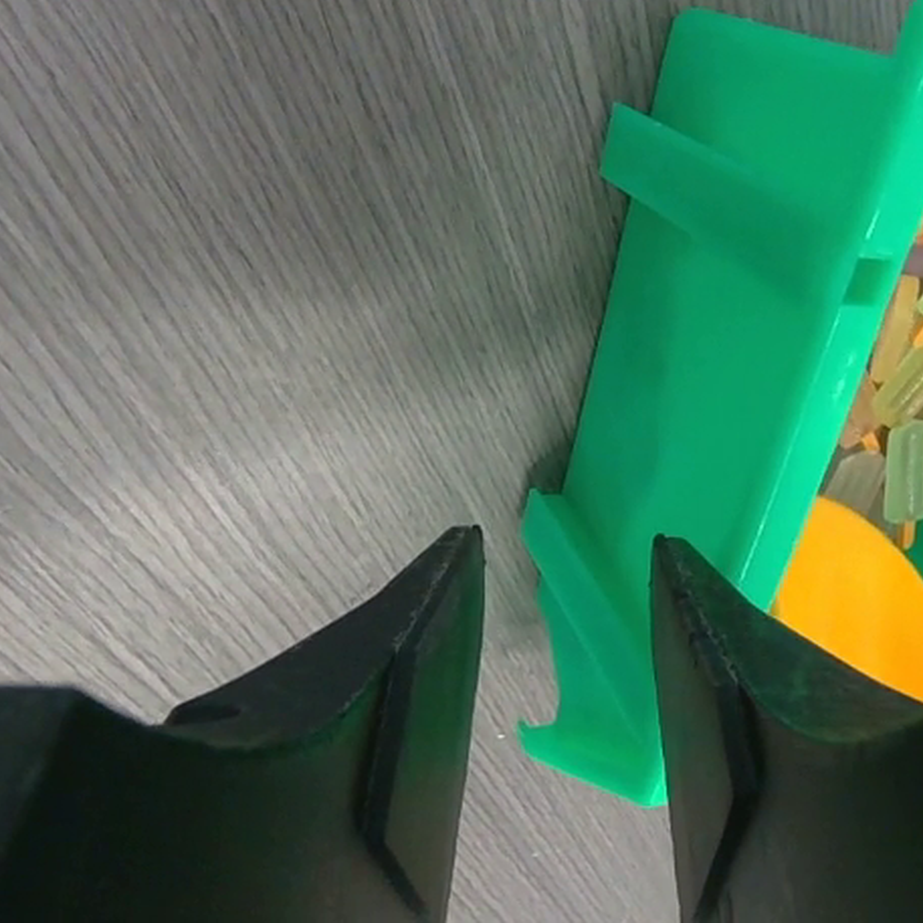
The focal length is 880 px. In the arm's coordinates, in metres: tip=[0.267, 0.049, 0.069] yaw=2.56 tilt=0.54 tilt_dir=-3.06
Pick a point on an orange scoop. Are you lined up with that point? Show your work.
Orange scoop: pixel (853, 600)
Spot straight below the gripper: (455, 403)
Gap right in the image: about 0.083 m
Gap up in the image: about -0.052 m
Image right, in the arm's axes = (cos(yaw), sin(yaw)) = (cos(2.56), sin(2.56)) = (-0.836, 0.549)
Image up, in the arm's axes = (-sin(yaw), cos(yaw)) = (-0.549, -0.836)
Move = gap right * image right + gap up * image up = 0.083 * (-0.836, 0.549) + (-0.052) * (-0.549, -0.836) = (-0.041, 0.089) m
Target = tip + move = (0.267, 0.049) + (-0.041, 0.089) = (0.226, 0.138) m
Distance to move = sqrt((-0.041)^2 + 0.089^2) = 0.098 m
Lined up (within 0.02 m)? 0.098 >= 0.02, so no
